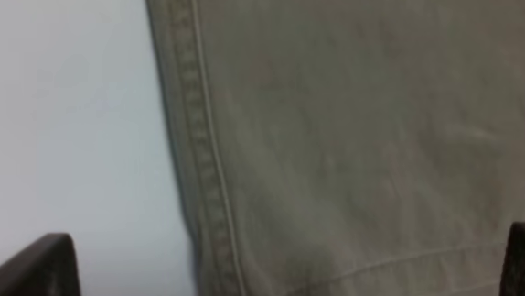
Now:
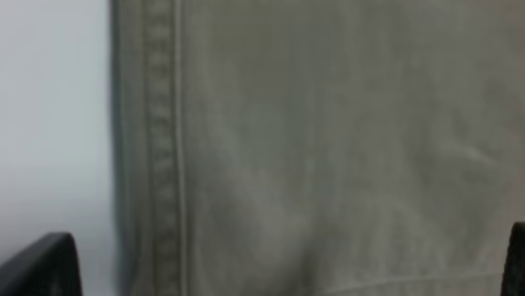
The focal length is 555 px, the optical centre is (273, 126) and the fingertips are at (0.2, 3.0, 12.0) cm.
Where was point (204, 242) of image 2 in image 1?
[248, 229]
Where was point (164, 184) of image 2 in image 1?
[211, 187]
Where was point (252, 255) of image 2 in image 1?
[289, 237]
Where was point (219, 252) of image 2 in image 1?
[261, 236]
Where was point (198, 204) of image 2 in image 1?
[238, 201]
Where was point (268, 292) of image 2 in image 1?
[309, 267]
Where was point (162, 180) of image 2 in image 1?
[209, 184]
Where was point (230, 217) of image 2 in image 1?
[266, 208]
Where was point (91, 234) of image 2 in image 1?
[163, 232]
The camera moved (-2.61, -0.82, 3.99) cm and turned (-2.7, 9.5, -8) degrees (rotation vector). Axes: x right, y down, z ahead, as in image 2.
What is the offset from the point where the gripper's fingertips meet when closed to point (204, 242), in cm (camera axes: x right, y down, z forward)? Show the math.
In image 1: (248, 229)
Lens distortion: small
Corrected for the turn = (248, 229) rotated by (2.7, -9.5, 8) degrees = (142, 193)
Parallax in x = 142 - 204 = -62 px
Pixels from centre = 142 - 273 = -131 px
Depth = (focal length * move right - pixels from centre * move ahead) / parallax = (555 * (-2.61) - (-131) * 3.99) / (-62) = (-1448.55 - (-522.69)) / (-62) = -925.86 / (-62) = 14.9 cm
Right of the camera = (x - centre x) * depth / focal length = (204 - 273) * 14.9 / 555 = -1.9 cm
Down from the camera = (y - centre y) * depth / focal length = (242 - 126) * 14.9 / 555 = 3.1 cm
Offset = (right, down, depth) - fingertips = (-1.9, 3.1, 14.9) - (0.2, 3.0, 12.0) = (-2.1, 0.1, 2.9) cm
Would closing now pinch that exact spot? no
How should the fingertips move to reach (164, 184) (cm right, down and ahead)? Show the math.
In image 1: (211, 187)
Lens distortion: small
Corrected for the turn = (211, 187) rotated by (2.7, -9.5, 8) degrees = (109, 146)
Parallax in x = 109 - 164 = -55 px
Pixels from centre = 109 - 273 = -164 px
Depth = (focal length * move right - pixels from centre * move ahead) / parallax = (555 * (-2.61) - (-164) * 3.99) / (-55) = (-1448.55 - (-654.36)) / (-55) = -794.19 / (-55) = 14.4 cm
Right of the camera = (x - centre x) * depth / focal length = (164 - 273) * 14.4 / 555 = -2.8 cm
Down from the camera = (y - centre y) * depth / focal length = (184 - 126) * 14.4 / 555 = 1.5 cm
Offset = (right, down, depth) - fingertips = (-2.8, 1.5, 14.4) - (0.2, 3.0, 12.0) = (-3.0, -1.5, 2.4) cm
Would closing now pinch that exact spot? no
